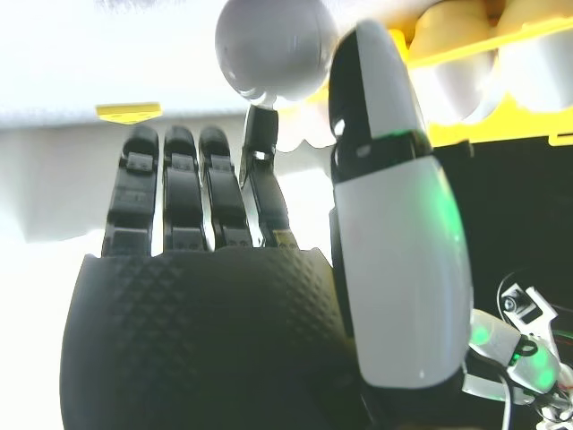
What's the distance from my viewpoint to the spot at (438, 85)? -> Around 5.3 inches.
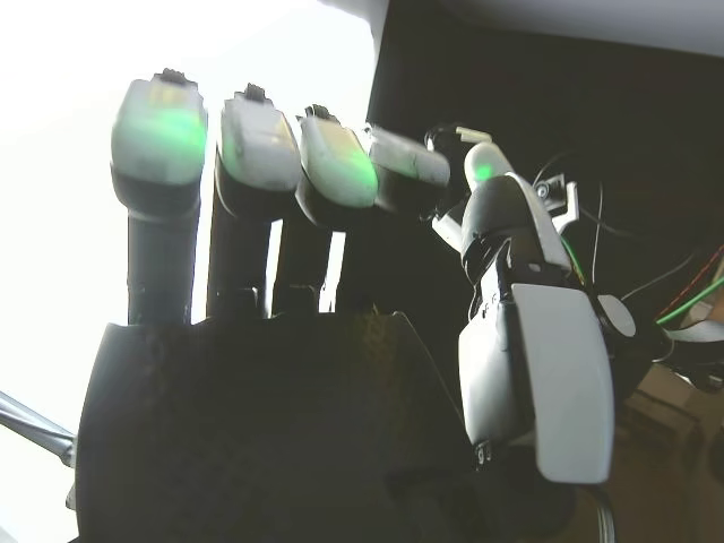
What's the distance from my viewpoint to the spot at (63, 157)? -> Around 12.1 inches.
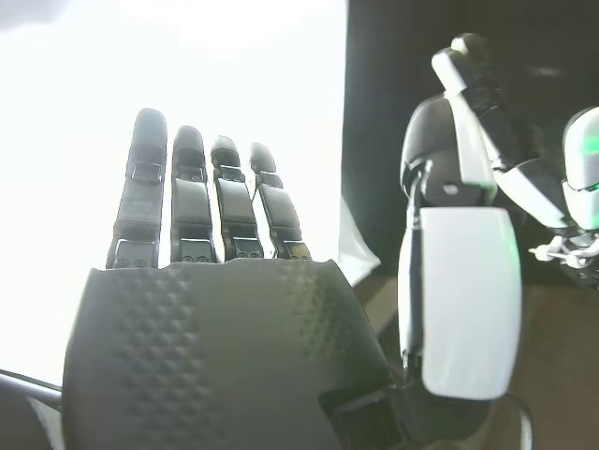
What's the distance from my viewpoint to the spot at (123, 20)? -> Around 10.1 inches.
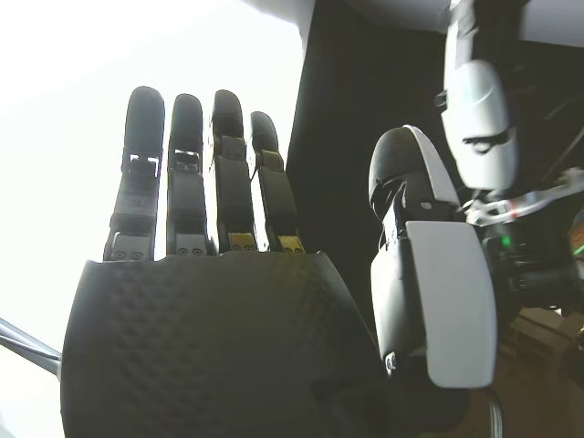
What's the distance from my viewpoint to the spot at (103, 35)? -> Around 12.5 inches.
